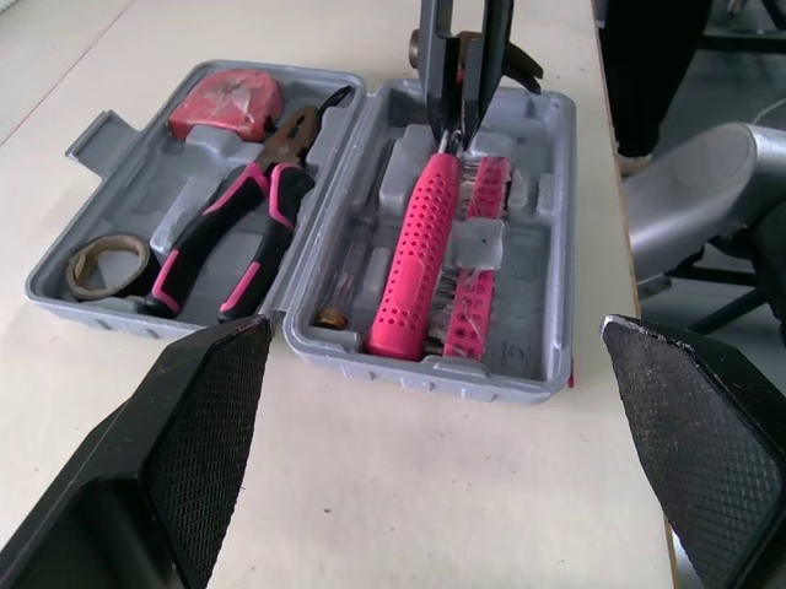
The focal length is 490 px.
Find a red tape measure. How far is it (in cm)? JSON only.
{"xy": [229, 104], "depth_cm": 29.4}
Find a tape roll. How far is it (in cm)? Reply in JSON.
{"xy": [109, 264], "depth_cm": 24.5}
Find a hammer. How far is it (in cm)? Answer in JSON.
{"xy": [412, 264], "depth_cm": 21.9}
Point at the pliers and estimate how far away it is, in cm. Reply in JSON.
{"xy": [224, 219], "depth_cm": 25.4}
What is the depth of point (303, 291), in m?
0.217
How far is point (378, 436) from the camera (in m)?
0.202
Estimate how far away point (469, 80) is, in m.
0.224
